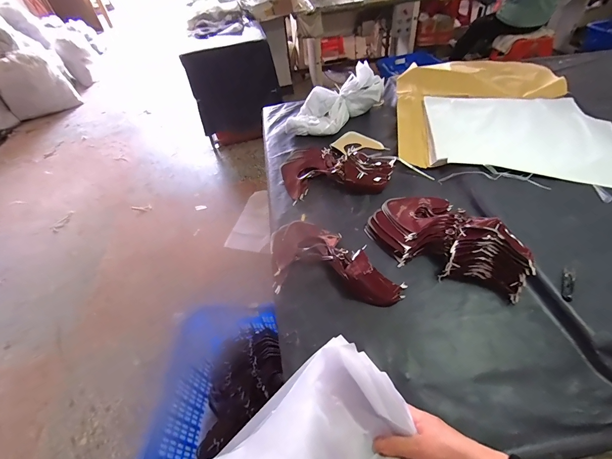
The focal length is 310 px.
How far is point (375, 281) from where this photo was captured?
0.669 meters

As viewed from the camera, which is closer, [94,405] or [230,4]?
[94,405]

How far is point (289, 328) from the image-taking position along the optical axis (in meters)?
0.651

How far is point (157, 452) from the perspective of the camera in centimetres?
89.5

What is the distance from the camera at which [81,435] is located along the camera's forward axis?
1164 millimetres

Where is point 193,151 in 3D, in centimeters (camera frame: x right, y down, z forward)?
(-88.3, -61.3, 240.4)

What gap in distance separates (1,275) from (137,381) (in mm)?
1104

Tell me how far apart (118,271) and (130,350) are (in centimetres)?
48.7

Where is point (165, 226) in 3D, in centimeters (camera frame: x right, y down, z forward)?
(-85.0, -1.6, 184.3)

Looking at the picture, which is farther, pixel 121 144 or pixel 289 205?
pixel 121 144

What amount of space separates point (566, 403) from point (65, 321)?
1880 millimetres

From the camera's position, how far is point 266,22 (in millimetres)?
2312

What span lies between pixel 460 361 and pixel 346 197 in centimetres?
50.9

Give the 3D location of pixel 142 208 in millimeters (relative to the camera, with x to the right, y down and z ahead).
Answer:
(-1043, -133, 1946)

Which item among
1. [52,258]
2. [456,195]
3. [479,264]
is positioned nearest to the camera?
[479,264]

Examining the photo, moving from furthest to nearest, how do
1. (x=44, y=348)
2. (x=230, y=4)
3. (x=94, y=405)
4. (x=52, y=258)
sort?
(x=230, y=4)
(x=52, y=258)
(x=44, y=348)
(x=94, y=405)

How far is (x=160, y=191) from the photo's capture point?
2.069 metres

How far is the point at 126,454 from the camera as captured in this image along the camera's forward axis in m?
1.147

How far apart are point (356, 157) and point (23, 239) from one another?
212.2cm

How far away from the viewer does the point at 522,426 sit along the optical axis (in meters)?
0.496

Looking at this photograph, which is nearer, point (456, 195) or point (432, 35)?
point (456, 195)

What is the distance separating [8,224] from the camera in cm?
198.0

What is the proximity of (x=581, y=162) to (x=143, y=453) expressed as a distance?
1483 mm
